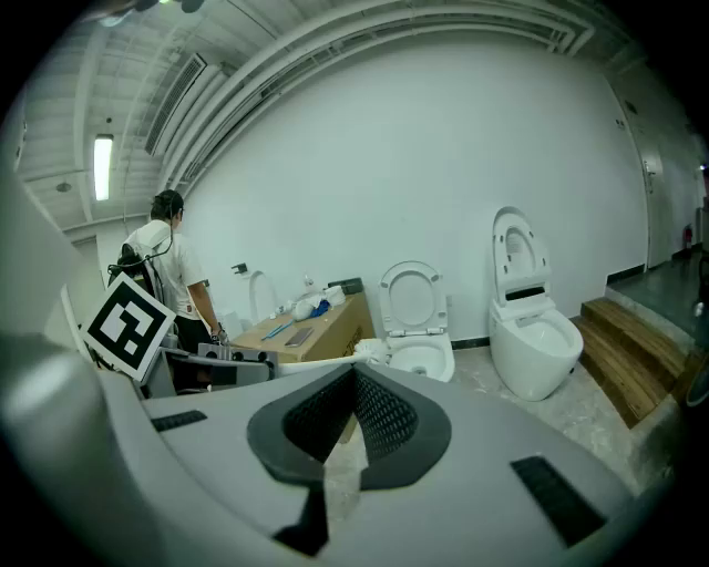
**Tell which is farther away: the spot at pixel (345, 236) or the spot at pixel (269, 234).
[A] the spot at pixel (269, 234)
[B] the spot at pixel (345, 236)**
A

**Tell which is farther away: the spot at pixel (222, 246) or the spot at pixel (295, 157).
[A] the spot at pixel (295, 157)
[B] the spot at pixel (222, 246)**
B

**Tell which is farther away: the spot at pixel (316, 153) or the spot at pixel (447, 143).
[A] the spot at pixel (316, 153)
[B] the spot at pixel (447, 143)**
A

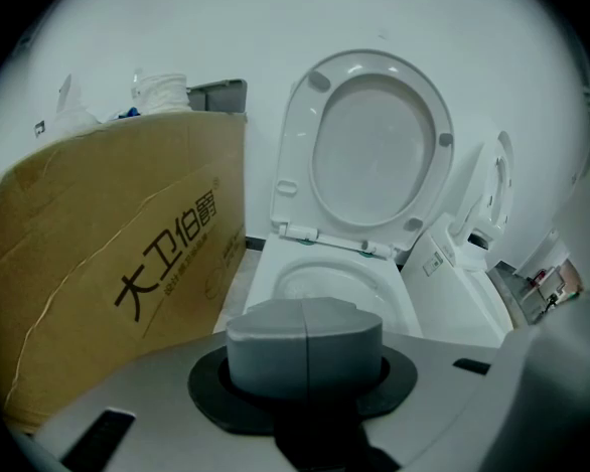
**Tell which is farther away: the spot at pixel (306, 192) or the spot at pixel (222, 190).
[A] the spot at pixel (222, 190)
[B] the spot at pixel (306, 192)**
A

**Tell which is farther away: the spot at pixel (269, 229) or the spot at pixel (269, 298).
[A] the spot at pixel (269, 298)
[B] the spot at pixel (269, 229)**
B

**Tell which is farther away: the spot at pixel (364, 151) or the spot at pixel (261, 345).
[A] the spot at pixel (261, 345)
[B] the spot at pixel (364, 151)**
B

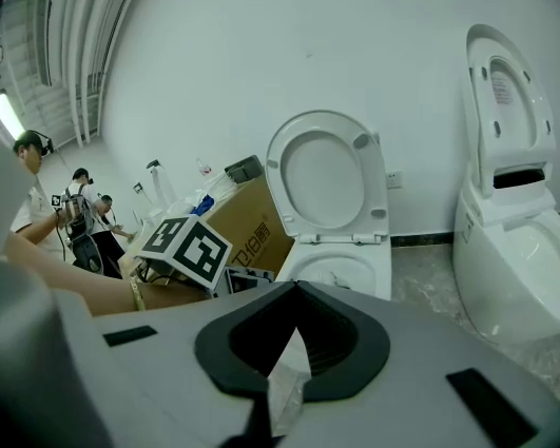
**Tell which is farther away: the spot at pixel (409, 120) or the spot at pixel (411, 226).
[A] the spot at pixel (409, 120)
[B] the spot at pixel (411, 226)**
B

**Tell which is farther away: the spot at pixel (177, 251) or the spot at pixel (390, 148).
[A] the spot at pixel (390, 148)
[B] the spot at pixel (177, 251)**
A

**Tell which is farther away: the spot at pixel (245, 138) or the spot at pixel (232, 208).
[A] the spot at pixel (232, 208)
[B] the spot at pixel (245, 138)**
B

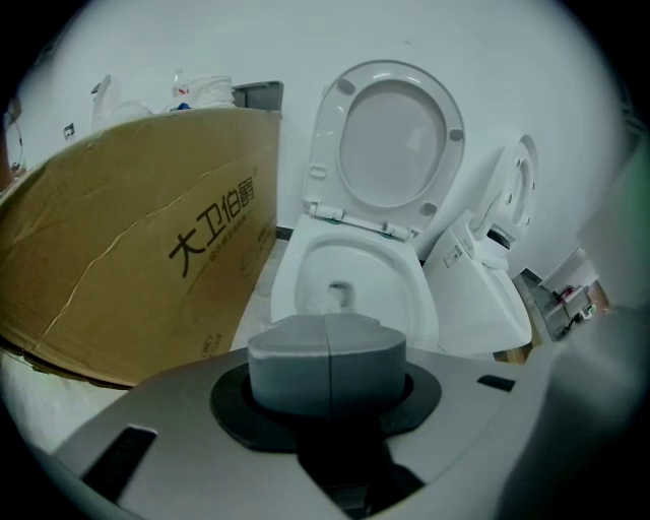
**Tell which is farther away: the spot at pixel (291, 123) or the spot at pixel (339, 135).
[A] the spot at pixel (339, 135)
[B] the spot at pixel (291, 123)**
B

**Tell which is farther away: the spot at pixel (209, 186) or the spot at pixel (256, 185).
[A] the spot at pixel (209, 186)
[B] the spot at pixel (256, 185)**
B

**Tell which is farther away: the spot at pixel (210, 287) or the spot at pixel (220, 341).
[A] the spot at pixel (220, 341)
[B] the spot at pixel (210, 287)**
A

